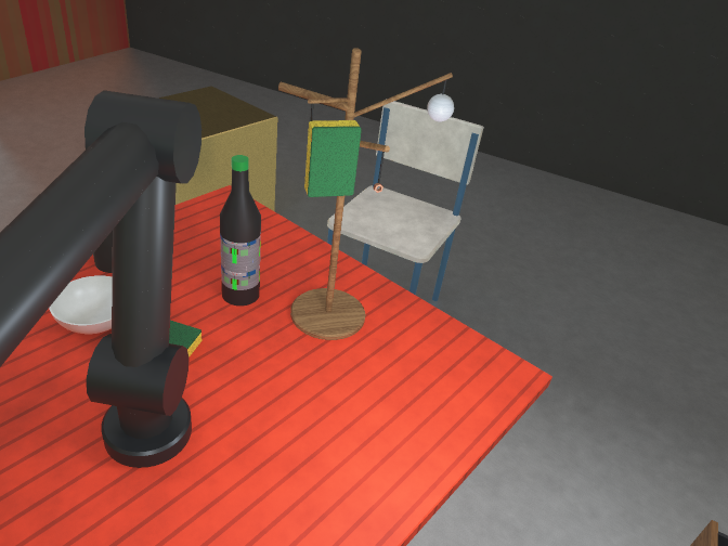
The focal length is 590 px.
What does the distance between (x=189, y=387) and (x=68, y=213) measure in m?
0.49

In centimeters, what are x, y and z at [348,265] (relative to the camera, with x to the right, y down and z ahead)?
(-3.6, -1.6, 131.7)

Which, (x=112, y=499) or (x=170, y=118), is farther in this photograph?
(x=112, y=499)

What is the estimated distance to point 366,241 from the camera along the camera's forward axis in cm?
227.4

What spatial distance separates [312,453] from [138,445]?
25.7cm

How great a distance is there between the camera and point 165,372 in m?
0.77

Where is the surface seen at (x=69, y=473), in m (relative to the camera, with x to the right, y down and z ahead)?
(-0.419, 0.286, 0.820)

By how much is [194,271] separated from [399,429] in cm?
56.0

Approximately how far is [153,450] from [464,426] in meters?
0.49

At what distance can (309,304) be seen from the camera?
1.17m

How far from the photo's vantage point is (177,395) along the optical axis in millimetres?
830

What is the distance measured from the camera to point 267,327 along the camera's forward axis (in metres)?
1.12

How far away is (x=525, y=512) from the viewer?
6.271 ft

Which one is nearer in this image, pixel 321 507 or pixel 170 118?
pixel 170 118

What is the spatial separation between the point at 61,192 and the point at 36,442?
47.9 centimetres

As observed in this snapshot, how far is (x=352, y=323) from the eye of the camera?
3.736ft

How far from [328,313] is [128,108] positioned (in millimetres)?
589

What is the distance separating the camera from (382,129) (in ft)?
8.03

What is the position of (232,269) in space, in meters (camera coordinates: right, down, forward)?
(-0.251, -0.007, 1.109)

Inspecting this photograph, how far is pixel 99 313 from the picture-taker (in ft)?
3.57
